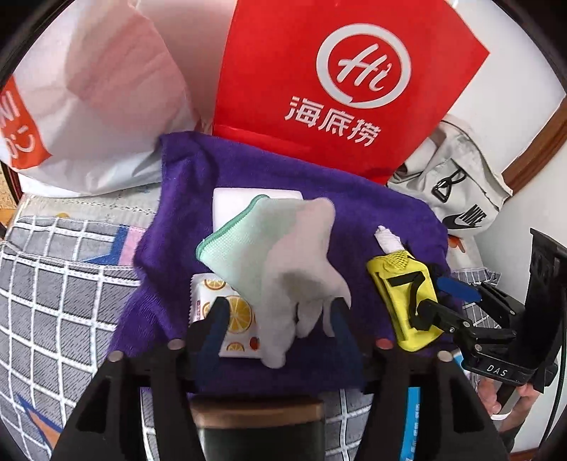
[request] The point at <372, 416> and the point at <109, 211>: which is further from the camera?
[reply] point at <109, 211>
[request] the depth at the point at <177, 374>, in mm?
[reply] 61
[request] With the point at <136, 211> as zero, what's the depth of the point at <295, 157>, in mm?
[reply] 47
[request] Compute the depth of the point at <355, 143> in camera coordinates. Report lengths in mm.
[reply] 199
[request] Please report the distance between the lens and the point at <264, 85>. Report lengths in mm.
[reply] 147
